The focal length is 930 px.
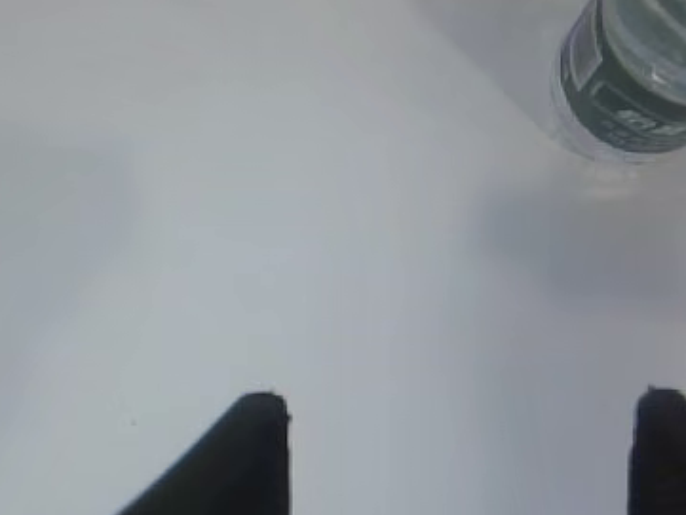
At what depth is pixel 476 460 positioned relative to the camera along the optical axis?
0.32m

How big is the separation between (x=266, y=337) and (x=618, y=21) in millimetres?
157

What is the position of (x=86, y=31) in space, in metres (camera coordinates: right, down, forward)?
(-0.091, -0.081, 0.344)

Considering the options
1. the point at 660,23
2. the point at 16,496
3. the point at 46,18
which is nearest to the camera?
the point at 660,23

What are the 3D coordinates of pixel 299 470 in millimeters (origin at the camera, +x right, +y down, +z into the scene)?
(-14, 71, 320)

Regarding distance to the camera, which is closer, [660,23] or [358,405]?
[660,23]

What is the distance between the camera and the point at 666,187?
1.115 feet

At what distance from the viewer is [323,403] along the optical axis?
1.064 ft

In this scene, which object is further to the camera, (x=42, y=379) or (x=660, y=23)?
(x=42, y=379)

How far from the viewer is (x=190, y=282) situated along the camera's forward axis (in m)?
0.33

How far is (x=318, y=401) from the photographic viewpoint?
1.064 ft

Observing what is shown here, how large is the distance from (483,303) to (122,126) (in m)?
0.14

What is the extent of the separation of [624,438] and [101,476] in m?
0.18

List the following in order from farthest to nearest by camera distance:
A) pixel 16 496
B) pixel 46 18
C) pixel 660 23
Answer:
1. pixel 46 18
2. pixel 16 496
3. pixel 660 23

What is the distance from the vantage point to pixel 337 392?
325 millimetres

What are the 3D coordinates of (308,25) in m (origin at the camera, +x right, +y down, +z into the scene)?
(-0.013, -0.086, 0.347)

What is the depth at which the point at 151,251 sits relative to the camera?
13.05 inches

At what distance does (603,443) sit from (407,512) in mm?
72

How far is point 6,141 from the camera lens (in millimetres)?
336

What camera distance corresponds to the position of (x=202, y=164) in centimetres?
33.7

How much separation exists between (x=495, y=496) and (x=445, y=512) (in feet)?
0.06

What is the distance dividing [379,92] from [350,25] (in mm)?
28

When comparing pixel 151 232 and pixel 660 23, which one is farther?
pixel 151 232
